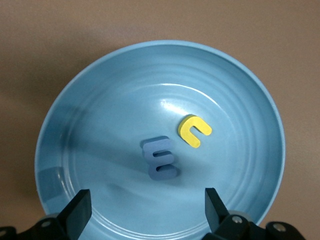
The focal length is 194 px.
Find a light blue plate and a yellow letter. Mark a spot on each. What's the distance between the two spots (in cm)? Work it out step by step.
Light blue plate: pixel (90, 99), depth ≈ 14.6 cm
Yellow letter: pixel (186, 129), depth ≈ 15.9 cm
Offset in the image plane ≈ 7.8 cm
Depth offset = 15.9 - 14.6 = 1.3 cm
Distance = √(offset in the image plane² + depth offset²) = √(7.8² + 1.3²) = 7.9 cm
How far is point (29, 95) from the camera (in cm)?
14.9
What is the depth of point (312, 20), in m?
0.166
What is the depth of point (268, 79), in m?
0.172
